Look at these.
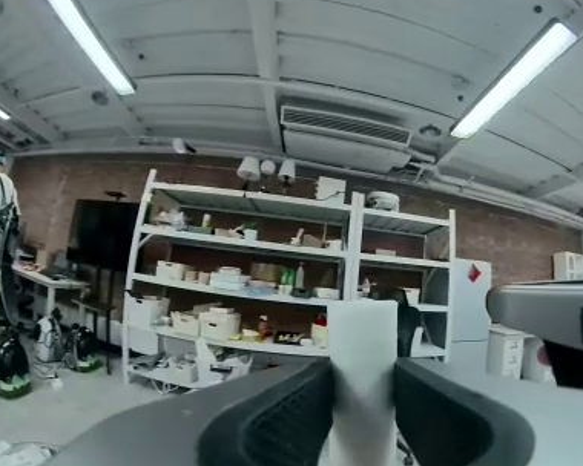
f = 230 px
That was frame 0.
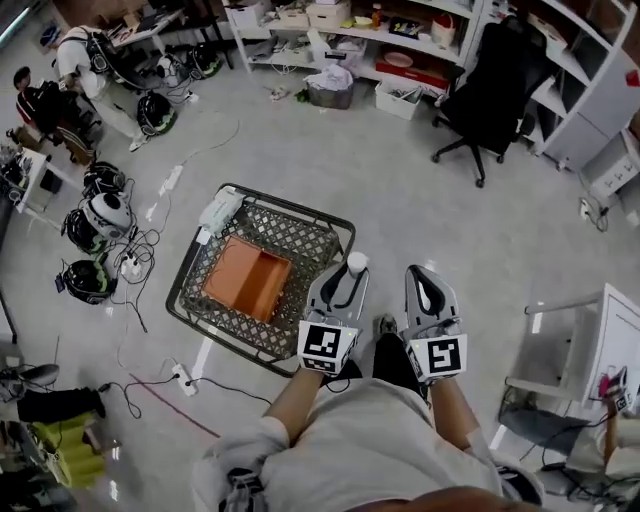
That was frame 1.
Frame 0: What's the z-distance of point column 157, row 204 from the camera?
Depth: 238 centimetres.

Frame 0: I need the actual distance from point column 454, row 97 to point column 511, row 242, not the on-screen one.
Around 243 centimetres, point to point.

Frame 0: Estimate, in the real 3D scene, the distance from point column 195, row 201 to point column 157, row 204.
Around 40 centimetres.

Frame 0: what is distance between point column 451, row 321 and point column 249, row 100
roughly 306 centimetres

